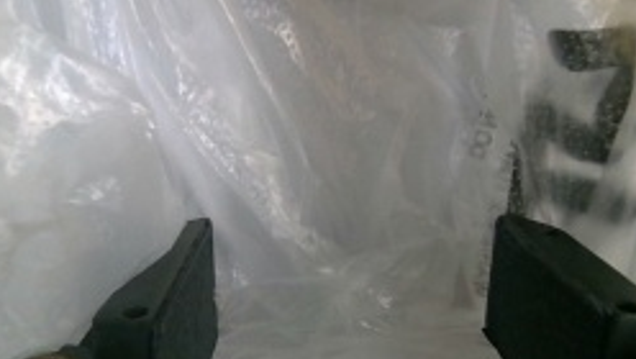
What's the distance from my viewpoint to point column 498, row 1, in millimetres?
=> Roughly 134 millimetres
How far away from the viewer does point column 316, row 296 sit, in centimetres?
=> Roughly 13.9 centimetres
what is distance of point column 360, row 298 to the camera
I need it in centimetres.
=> Roughly 14.0 centimetres
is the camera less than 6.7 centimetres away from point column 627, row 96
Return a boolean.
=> False
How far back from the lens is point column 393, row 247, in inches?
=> Roughly 5.5 inches
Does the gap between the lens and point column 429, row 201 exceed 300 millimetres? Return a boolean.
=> False
